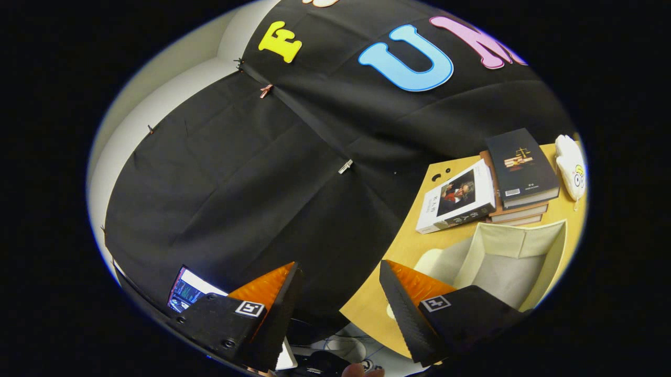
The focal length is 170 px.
Input: Could you estimate how far the books near 487,183 is from the camera? [cm] Round it. Write numbers in words.
Output: thirty centimetres
Input: Could you estimate how far the surface at 424,208 is from the camera? [cm] Round it. Write numbers in words.
Output: fifty-three centimetres
Input: Could you estimate how far the cover near 457,201 is from the camera? [cm] Round it. Write numbers in words.
Output: thirty-eight centimetres
Input: Could you estimate how far the surface at 379,102 is from the camera? [cm] Round it. Write numbers in words.
Output: sixty-six centimetres
